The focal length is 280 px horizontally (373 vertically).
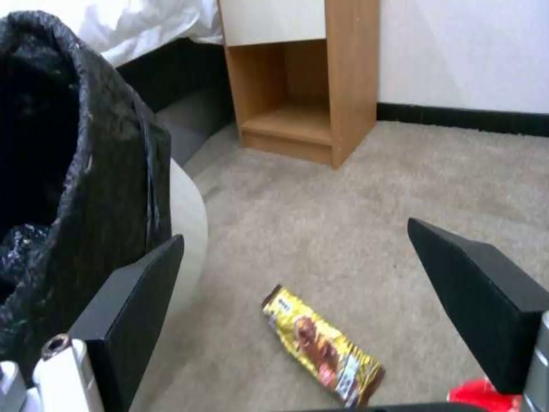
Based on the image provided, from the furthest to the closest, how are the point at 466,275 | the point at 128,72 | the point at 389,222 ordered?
the point at 128,72
the point at 389,222
the point at 466,275

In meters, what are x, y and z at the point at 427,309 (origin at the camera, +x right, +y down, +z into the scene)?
(0.249, 0.129, 0.454)

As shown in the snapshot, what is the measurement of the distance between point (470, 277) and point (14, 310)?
0.27 meters

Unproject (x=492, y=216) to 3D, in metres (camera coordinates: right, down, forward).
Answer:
(0.451, 0.021, 0.576)

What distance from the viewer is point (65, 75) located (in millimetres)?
308

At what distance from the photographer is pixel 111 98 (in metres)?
0.27

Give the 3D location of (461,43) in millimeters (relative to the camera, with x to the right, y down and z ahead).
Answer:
(531, -341, 793)

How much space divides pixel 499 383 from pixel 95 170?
0.877 feet

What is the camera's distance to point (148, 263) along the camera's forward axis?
10.0cm

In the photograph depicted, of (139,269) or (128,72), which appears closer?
(139,269)

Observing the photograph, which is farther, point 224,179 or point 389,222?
point 224,179

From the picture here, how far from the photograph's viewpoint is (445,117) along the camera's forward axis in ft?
2.88

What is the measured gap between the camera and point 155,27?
2.429 feet

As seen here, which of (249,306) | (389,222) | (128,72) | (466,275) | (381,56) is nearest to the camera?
(466,275)

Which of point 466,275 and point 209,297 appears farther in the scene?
point 209,297

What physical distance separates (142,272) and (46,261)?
0.531ft

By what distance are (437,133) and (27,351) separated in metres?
0.99

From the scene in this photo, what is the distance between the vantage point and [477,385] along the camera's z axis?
1.043 ft

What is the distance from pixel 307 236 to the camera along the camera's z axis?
0.63 m

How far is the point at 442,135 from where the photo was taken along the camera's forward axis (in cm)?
85.2

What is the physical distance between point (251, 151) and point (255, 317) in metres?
0.58

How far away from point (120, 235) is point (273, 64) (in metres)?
0.94

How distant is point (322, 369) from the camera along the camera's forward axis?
401 mm
